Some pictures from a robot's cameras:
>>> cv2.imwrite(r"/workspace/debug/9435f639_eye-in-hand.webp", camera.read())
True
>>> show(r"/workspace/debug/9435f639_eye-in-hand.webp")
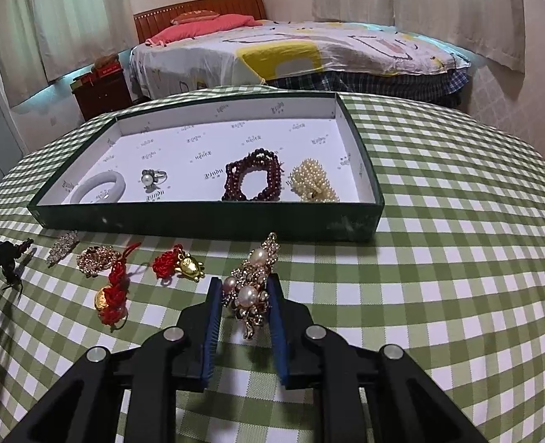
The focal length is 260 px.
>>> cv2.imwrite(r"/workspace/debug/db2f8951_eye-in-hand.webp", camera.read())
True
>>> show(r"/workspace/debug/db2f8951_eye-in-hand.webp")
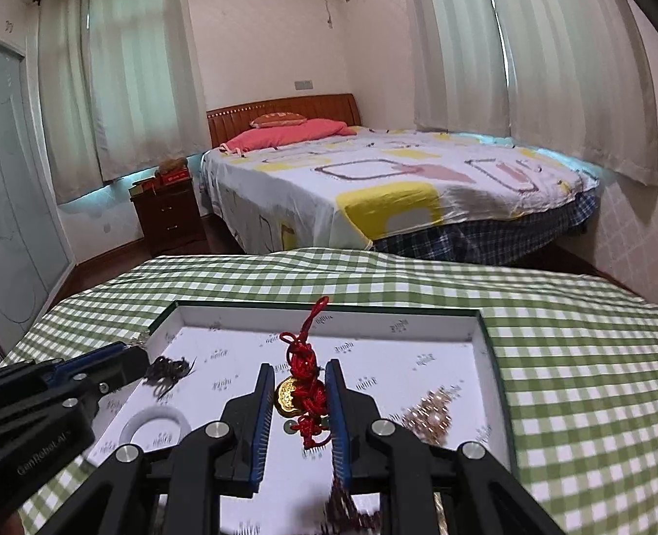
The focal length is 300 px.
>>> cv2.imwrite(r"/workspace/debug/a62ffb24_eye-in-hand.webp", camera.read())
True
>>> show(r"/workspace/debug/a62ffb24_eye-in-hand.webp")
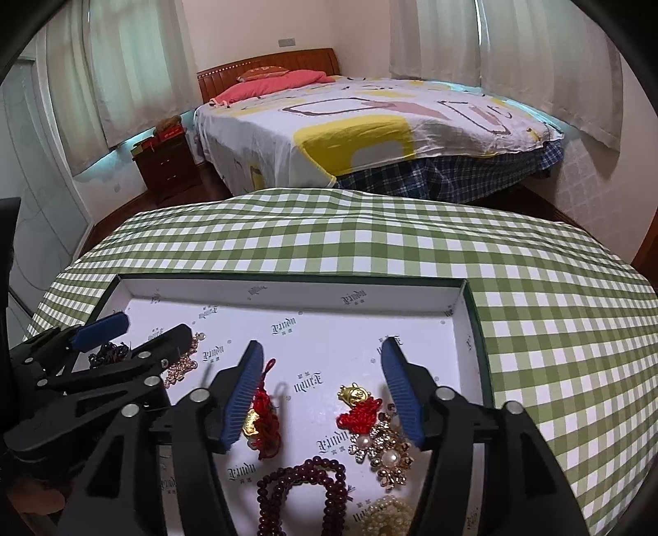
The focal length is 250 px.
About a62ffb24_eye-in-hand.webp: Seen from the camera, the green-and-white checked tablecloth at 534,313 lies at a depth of 0.152 metres.
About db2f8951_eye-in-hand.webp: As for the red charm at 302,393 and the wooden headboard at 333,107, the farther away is the wooden headboard.
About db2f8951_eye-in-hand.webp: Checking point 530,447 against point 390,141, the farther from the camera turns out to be point 390,141.
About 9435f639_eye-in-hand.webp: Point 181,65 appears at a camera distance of 0.699 metres.
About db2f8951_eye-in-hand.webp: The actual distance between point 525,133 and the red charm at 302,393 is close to 1.734 metres.
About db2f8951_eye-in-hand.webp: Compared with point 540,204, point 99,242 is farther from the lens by 1.195 metres.
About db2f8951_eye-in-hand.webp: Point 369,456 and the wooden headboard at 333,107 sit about 2.842 metres from each other.
